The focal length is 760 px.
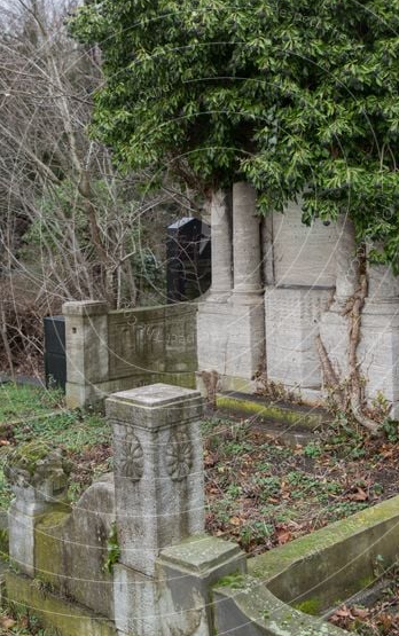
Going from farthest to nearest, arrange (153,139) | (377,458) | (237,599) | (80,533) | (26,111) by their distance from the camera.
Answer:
1. (26,111)
2. (153,139)
3. (377,458)
4. (80,533)
5. (237,599)

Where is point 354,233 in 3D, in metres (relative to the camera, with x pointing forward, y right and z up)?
(8.60, 1.78, 0.98)

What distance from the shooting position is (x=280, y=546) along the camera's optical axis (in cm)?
558

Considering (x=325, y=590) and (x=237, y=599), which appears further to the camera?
(x=325, y=590)

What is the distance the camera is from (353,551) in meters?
5.29

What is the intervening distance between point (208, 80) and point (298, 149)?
156 centimetres

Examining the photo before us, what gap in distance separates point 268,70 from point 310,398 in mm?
3883

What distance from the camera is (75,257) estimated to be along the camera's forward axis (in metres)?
12.6

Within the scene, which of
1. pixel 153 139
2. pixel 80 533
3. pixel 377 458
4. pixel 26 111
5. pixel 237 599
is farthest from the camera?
pixel 26 111

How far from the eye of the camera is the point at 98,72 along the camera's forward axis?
14155mm

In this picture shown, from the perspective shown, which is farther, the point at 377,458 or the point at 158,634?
the point at 377,458

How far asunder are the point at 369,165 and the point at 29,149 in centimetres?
671

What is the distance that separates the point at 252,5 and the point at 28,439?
5.76 metres

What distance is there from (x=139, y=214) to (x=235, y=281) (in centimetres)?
363

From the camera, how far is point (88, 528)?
4.92 m

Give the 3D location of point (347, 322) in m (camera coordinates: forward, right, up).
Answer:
(8.68, 1.70, -0.05)

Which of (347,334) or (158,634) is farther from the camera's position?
(347,334)

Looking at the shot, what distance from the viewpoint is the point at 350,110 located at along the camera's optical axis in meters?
8.01

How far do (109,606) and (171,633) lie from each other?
573 millimetres

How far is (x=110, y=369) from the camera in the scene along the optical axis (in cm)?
1046

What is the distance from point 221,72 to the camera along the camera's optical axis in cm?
869

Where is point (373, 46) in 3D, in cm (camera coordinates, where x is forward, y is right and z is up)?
(801, 190, 297)

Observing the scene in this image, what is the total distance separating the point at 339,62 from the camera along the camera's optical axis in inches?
316
